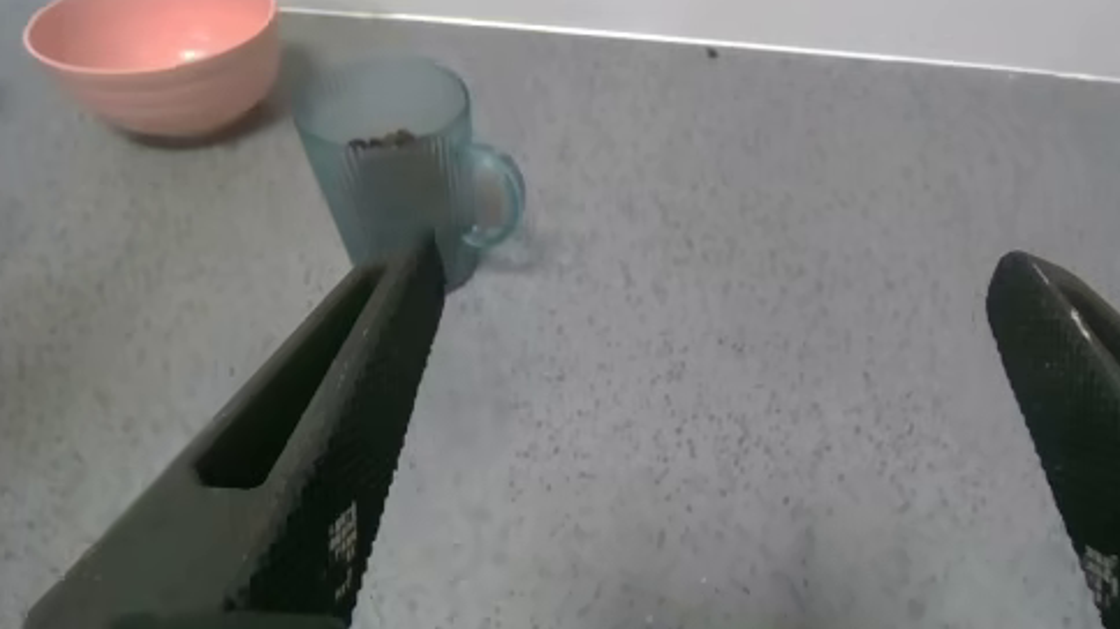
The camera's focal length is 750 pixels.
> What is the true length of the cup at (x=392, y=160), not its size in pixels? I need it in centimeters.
Roughly 13.0 centimeters.
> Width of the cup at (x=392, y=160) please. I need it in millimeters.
Somewhere near 84 millimeters.
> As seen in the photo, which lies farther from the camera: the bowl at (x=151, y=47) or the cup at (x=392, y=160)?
It would be the bowl.
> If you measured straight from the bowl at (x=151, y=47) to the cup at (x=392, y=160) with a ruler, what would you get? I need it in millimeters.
Estimated: 330 millimeters.
